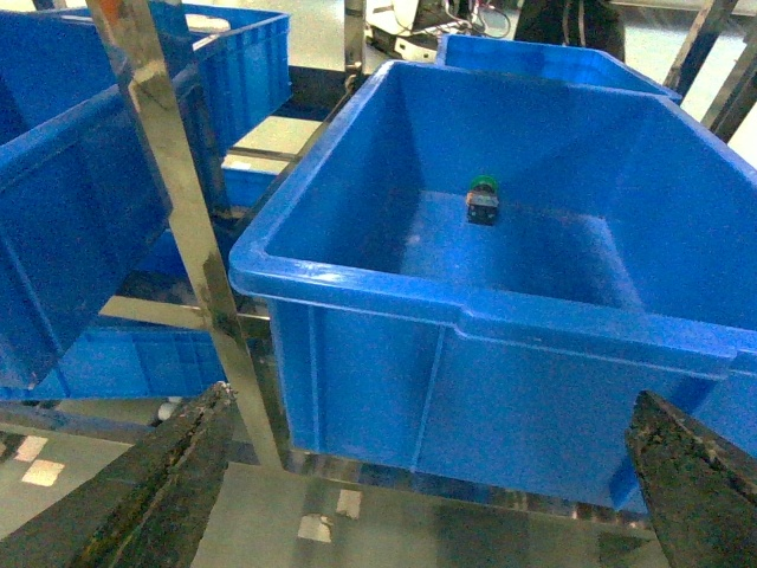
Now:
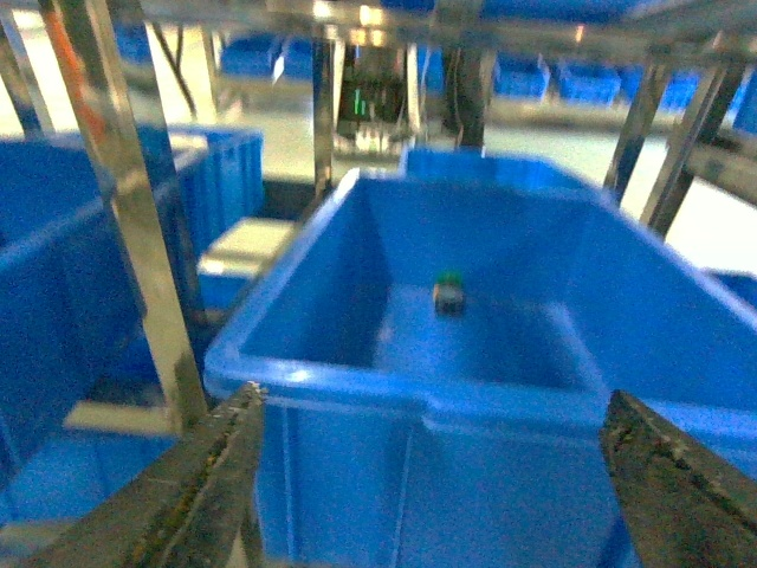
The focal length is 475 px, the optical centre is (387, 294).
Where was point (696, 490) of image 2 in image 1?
on the gripper
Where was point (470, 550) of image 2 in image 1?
[491, 453]
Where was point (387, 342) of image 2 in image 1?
[416, 248]
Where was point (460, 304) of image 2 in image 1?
[494, 211]
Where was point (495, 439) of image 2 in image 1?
[527, 350]
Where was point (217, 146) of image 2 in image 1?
[239, 30]
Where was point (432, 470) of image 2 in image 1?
[459, 377]
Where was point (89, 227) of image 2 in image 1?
[107, 115]
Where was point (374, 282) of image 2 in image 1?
[404, 185]
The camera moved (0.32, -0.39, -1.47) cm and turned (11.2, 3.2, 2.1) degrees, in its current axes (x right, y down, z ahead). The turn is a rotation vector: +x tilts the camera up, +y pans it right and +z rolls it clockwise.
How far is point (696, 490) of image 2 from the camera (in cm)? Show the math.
In image 1: it moves with the camera, so can't triangulate
Depth ~ 7.2 cm
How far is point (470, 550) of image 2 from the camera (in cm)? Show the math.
In image 1: (491, 453)
Lens distortion: small
Corrected for the turn = (491, 453) rotated by (-11.2, -3.2, -2.1) degrees = (479, 558)
Shift in x = 479 - 470 = 9 px, too small to triangulate
Depth ~ 29.3 cm
